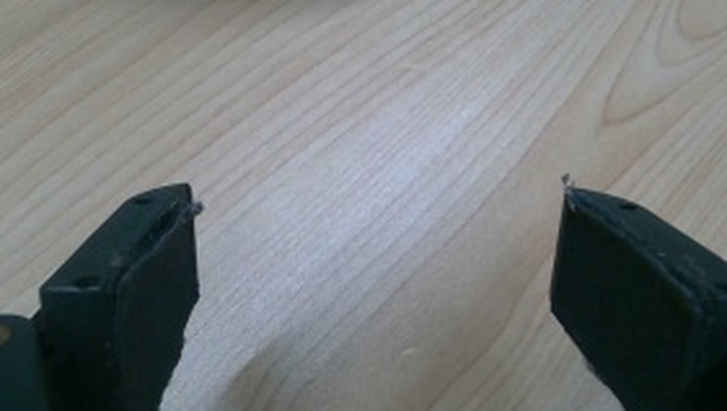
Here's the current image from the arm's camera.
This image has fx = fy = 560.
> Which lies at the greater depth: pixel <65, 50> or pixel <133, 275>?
Pixel <65, 50>.
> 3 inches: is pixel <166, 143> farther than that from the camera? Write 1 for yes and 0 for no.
1
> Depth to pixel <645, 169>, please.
5.8 inches.
